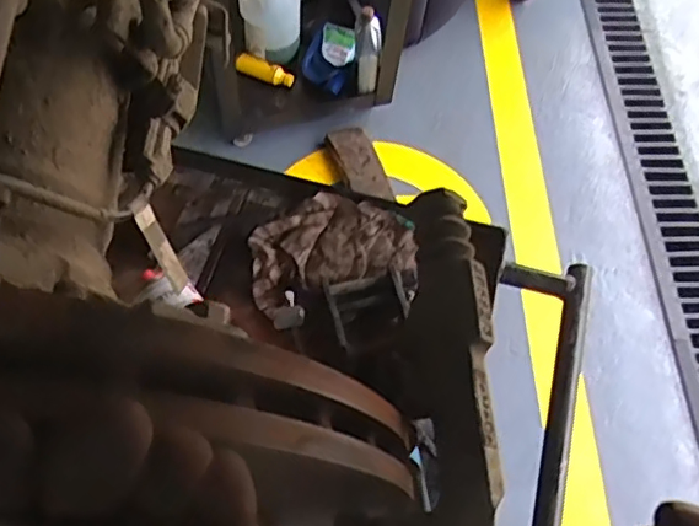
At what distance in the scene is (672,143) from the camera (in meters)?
2.012

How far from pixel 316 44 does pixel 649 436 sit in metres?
1.247

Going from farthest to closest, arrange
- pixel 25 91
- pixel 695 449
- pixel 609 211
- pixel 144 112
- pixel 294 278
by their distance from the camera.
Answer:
pixel 609 211 → pixel 695 449 → pixel 294 278 → pixel 144 112 → pixel 25 91

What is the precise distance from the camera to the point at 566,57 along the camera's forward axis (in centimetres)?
204.3

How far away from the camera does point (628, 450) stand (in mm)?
1507

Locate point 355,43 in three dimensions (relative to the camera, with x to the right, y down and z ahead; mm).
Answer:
(15, -554, 1720)

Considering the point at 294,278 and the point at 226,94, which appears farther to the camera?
the point at 226,94

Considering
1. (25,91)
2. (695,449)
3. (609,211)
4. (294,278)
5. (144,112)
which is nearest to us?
(25,91)

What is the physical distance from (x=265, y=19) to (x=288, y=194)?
3.569ft

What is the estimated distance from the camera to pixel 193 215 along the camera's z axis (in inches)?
29.56

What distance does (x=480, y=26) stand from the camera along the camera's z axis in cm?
198.0

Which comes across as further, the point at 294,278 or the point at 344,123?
the point at 344,123

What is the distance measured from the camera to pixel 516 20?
80.08 inches

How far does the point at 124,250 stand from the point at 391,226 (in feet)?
0.924

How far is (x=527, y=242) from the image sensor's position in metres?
1.808

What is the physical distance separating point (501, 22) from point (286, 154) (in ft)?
2.395

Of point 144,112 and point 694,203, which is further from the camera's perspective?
point 694,203

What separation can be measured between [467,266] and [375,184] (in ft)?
4.842

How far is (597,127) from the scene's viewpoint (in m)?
1.923

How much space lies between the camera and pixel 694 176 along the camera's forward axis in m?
1.900

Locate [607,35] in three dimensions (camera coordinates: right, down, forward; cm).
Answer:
(79.3, -70.1, 210.7)

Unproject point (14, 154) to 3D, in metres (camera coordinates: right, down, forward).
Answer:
(-0.134, -0.044, 0.270)

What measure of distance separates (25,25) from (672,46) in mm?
2303
